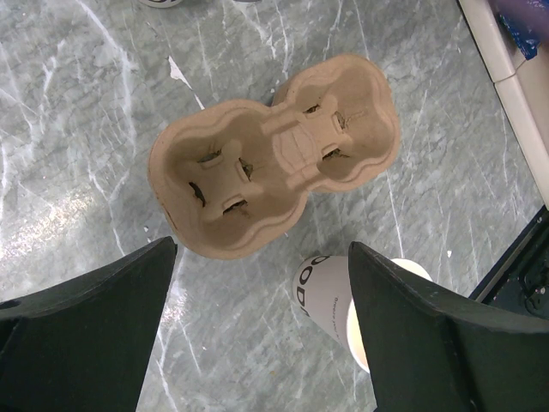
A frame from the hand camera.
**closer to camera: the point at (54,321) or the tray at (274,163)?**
The point at (54,321)

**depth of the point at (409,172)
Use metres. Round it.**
0.40 m

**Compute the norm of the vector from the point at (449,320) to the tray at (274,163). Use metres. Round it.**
0.20 m

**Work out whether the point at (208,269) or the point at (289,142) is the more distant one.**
The point at (208,269)

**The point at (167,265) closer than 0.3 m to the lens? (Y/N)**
Y

